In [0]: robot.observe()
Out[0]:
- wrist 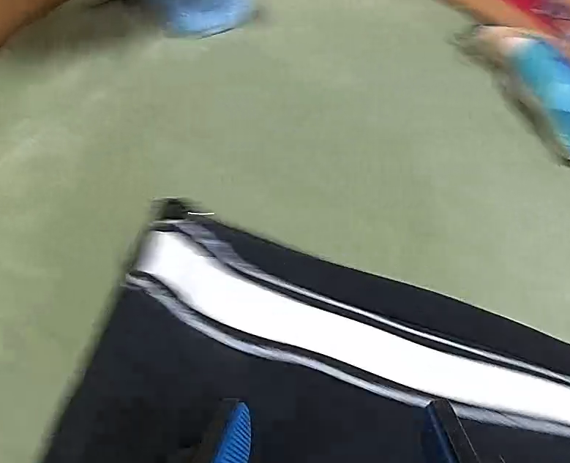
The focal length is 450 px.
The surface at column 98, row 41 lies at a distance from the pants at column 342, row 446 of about 14.6 in.
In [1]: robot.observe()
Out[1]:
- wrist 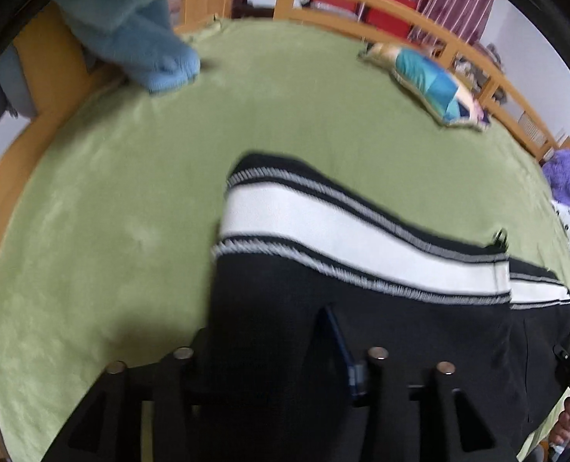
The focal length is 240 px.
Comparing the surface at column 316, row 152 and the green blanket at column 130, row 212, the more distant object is the surface at column 316, row 152.
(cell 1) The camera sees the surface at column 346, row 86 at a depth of 14.8 in.
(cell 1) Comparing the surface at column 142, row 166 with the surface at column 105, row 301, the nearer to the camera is the surface at column 105, row 301.
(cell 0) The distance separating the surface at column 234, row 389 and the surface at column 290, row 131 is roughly 9.0 in.
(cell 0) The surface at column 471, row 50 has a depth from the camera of 29.0 in.
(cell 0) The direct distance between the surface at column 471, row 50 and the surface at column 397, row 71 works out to 12.3 in.
